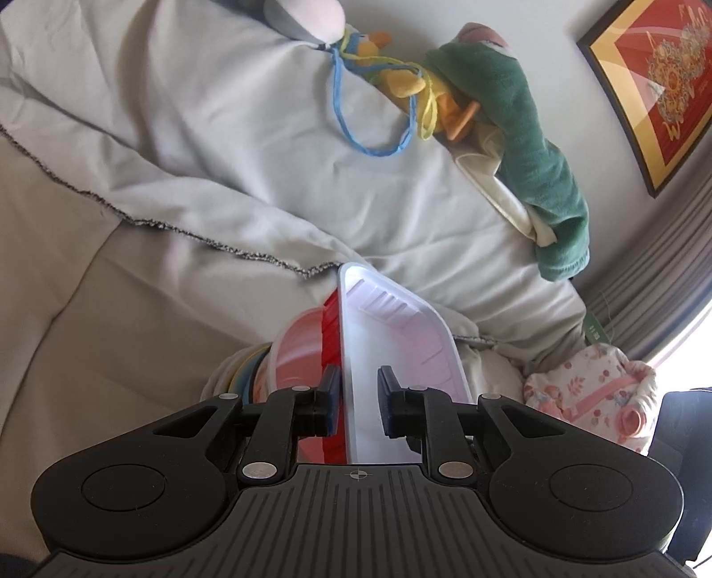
Okay, the surface at (315, 395) versus the surface at (281, 132): which one's closer to the camera?
[A] the surface at (315, 395)
[B] the surface at (281, 132)
A
depth check: the surface at (530, 182) beyond the surface at (478, 368)?
[A] Yes
[B] No
B
Give me the range from the camera to the surface at (227, 524).
[A] 26 mm
[B] 44 mm
B
